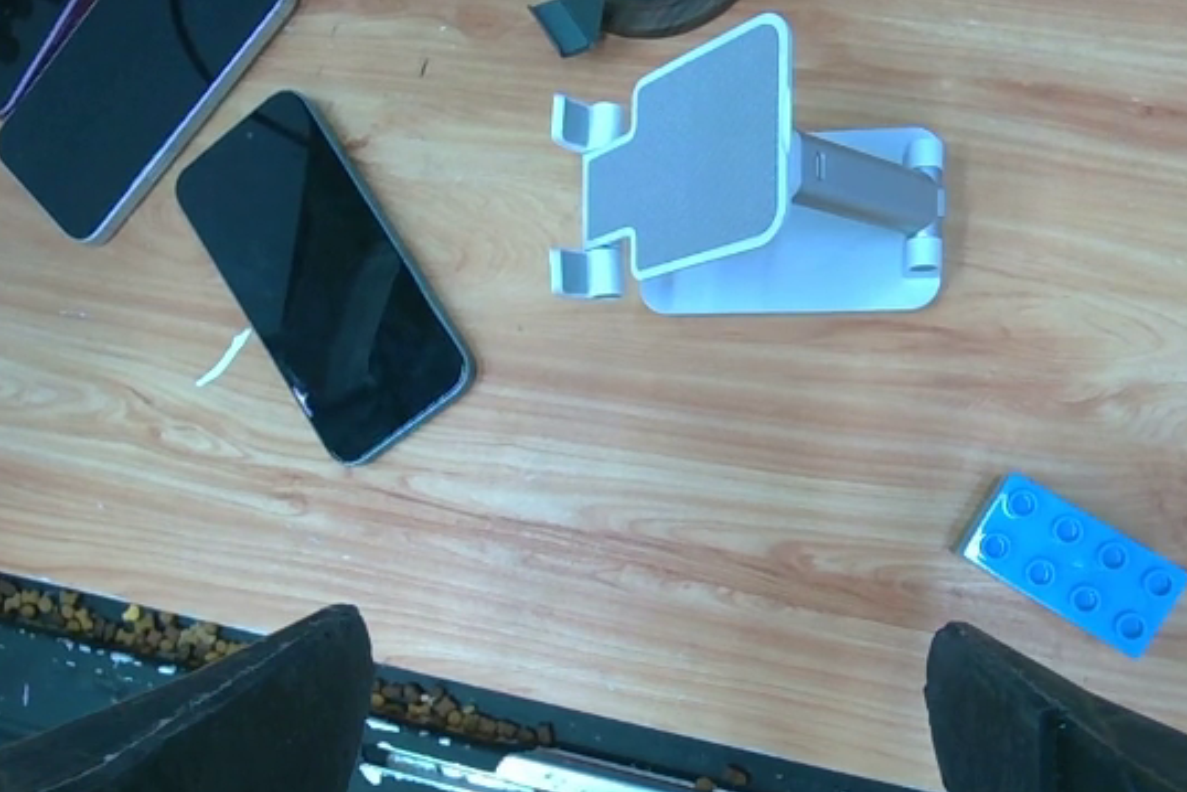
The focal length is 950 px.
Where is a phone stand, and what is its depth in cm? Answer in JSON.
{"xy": [777, 221], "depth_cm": 25.7}
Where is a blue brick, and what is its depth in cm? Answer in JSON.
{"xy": [1038, 543], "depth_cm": 30.4}
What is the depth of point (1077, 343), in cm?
33.7
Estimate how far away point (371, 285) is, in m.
0.376
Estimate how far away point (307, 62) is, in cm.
39.1
